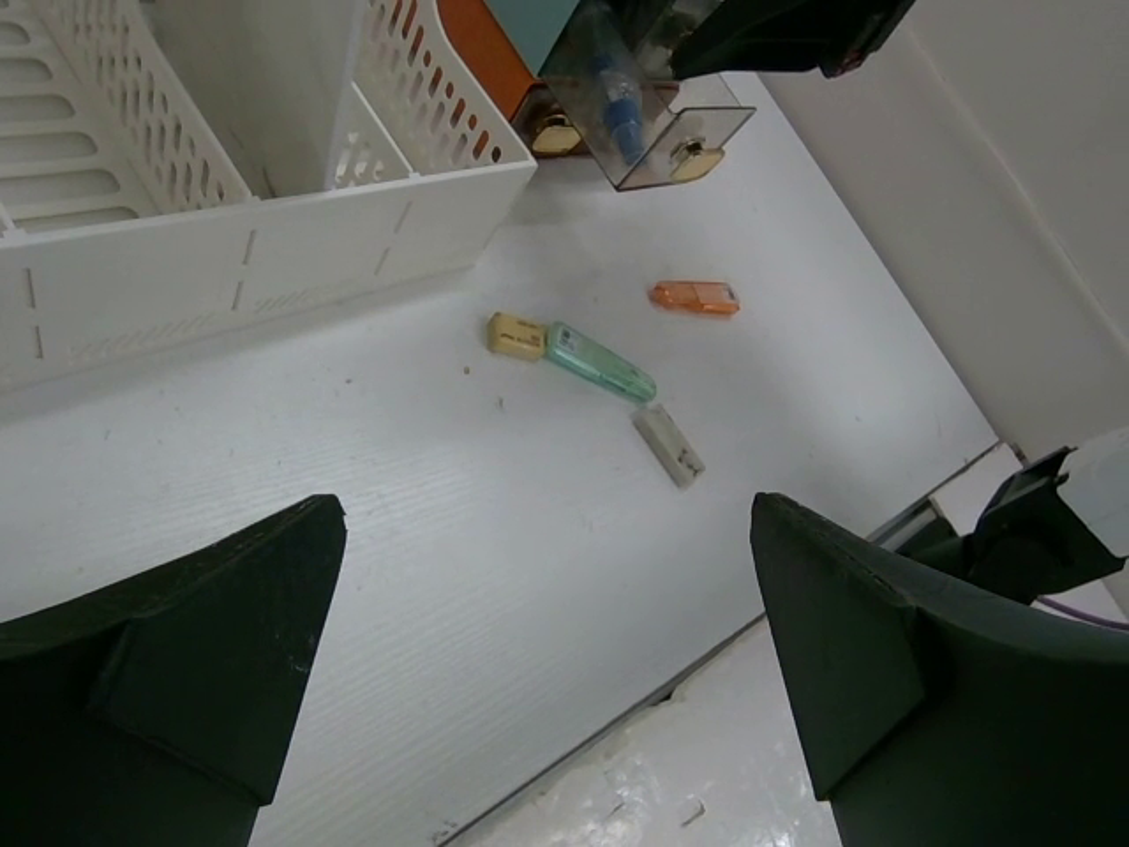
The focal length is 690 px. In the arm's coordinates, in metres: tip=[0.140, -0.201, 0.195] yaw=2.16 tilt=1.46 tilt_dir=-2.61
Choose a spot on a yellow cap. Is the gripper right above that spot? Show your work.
Yellow cap: pixel (515, 336)
Going straight down, the gripper lands at: (333, 682)
Offset right in the image ~ 0.070 m
Offset up in the image ~ 0.205 m
Image right, in the arm's axes = (cos(yaw), sin(yaw)) = (cos(2.16), sin(2.16)) = (-0.556, 0.831)
Image up, in the arm's axes = (-sin(yaw), cos(yaw)) = (-0.831, -0.556)
Move = offset right * image right + offset up * image up = 0.070 * (-0.556, 0.831) + 0.205 * (-0.831, -0.556) = (-0.209, -0.056) m
Target = tip + move = (0.140, -0.201) + (-0.209, -0.056) = (-0.069, -0.257) m
Length of the move = sqrt((-0.209)**2 + (-0.056)**2) = 0.216 m
Lined up (within 0.02 m)? 0.216 >= 0.02, so no
